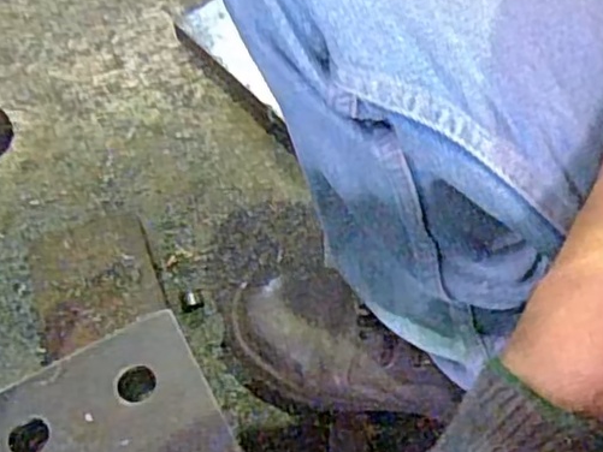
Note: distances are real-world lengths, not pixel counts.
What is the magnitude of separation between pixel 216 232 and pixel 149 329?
172 millimetres

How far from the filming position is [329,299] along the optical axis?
556 millimetres

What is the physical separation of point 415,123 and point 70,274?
407 millimetres

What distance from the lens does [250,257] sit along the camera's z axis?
2.253 feet

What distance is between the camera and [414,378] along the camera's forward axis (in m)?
0.53

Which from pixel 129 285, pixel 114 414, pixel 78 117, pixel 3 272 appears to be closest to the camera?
pixel 114 414

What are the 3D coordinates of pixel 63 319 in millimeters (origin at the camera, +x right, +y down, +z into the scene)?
(-188, 73, 623)

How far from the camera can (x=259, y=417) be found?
61.8 cm

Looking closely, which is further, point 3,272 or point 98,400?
point 3,272

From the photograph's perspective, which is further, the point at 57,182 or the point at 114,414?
the point at 57,182

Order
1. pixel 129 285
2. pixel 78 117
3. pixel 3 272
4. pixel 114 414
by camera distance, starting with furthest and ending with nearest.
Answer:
pixel 78 117
pixel 3 272
pixel 129 285
pixel 114 414

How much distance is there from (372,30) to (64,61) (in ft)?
1.97

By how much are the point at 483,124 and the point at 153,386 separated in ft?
1.04

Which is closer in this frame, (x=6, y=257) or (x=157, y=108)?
(x=6, y=257)

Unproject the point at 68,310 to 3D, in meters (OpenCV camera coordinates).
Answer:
(-0.185, 0.067, 0.626)

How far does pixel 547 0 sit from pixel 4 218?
1.862ft

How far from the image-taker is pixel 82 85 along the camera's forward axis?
80.6cm

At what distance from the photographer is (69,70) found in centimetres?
81.6

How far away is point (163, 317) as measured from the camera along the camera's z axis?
0.55 m

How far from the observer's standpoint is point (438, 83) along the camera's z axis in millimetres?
308

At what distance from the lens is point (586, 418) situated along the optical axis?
11.30 inches

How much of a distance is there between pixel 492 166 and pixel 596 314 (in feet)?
0.24

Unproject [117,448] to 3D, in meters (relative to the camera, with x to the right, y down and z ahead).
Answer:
(-0.119, 0.145, 0.514)
